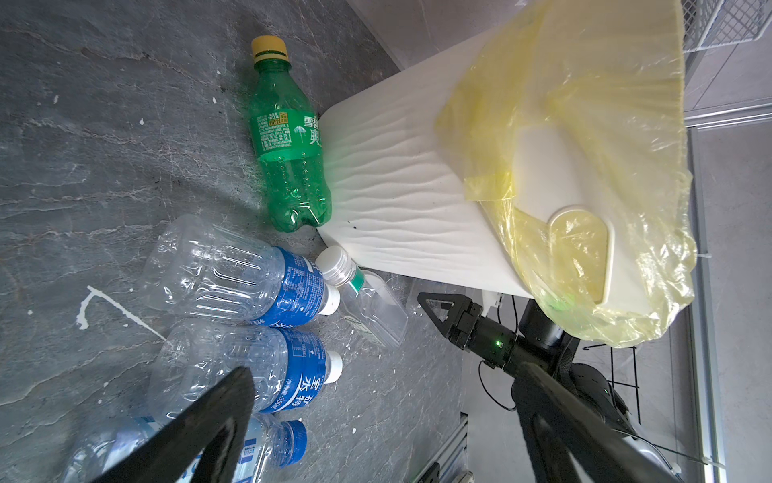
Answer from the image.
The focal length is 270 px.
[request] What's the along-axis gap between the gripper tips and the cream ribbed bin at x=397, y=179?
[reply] Approx. 16.2 centimeters
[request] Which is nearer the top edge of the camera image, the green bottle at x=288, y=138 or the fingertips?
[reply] The green bottle at x=288, y=138
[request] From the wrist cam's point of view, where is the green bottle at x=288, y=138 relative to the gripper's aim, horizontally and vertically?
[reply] 8.1 centimeters to the left, then 4.9 centimeters up
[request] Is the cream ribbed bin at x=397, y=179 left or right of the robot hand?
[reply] Right
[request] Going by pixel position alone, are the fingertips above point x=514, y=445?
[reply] Yes
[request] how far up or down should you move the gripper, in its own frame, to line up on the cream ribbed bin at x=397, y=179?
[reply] 2.0 centimeters up
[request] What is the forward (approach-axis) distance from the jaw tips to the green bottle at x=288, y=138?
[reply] Approx. 17.9 centimeters
